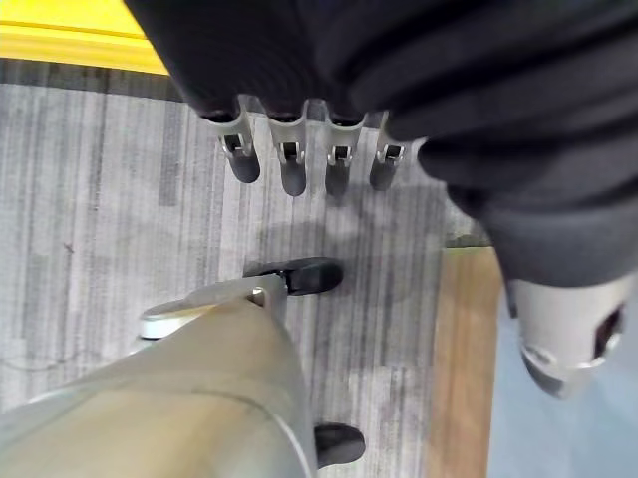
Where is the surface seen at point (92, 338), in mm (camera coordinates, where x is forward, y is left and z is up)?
(580, 437, -151)

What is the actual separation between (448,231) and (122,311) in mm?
640

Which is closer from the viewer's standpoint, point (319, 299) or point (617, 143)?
point (617, 143)

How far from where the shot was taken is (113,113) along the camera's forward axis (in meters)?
0.574

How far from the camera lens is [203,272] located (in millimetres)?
590

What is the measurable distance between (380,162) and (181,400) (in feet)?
0.501

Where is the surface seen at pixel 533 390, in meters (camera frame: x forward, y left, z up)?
(0.392, -0.259, -0.168)

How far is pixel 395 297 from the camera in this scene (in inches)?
24.22

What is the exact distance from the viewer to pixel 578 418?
0.316 meters

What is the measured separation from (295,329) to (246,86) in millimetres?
562

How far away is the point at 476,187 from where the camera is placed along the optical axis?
0.214 ft

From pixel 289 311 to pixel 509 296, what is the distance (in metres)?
0.546

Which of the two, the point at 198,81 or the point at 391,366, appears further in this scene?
the point at 391,366

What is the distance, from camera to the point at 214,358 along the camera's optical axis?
135 mm

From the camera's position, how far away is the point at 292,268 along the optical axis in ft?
1.937

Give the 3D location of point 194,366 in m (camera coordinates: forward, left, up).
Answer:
(0.124, 0.053, -0.044)

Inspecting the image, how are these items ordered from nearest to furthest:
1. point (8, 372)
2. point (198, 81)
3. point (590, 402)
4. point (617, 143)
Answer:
point (617, 143), point (198, 81), point (590, 402), point (8, 372)

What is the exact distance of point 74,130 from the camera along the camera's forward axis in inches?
22.48

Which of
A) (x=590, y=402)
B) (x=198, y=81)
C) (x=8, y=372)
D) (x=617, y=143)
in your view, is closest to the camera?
(x=617, y=143)

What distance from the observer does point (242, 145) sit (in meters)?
0.148

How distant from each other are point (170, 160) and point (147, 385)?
1.886ft

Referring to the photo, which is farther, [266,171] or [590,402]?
[266,171]

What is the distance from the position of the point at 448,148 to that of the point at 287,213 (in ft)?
1.775
